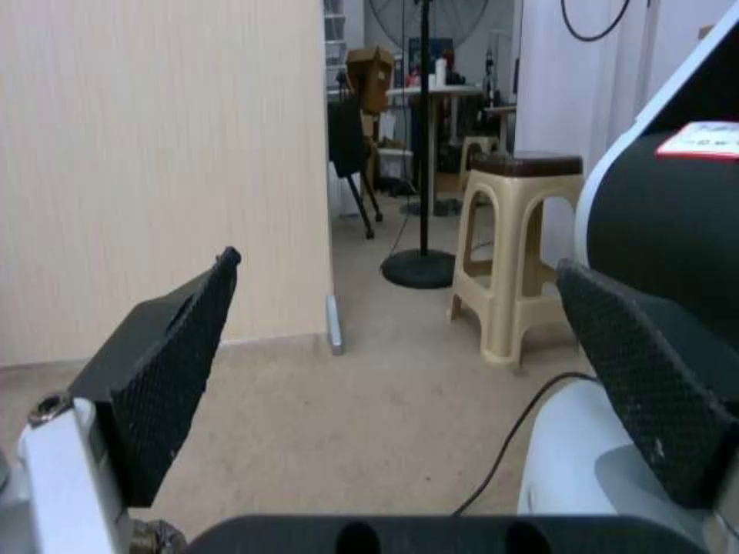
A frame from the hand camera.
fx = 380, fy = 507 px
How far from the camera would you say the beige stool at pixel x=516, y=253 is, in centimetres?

105.5 centimetres

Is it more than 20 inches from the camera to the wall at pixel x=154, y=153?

yep

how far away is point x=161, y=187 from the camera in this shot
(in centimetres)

107.5 centimetres

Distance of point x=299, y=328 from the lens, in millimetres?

1239 millimetres

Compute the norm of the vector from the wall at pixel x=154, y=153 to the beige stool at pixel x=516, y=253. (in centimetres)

104.8 centimetres

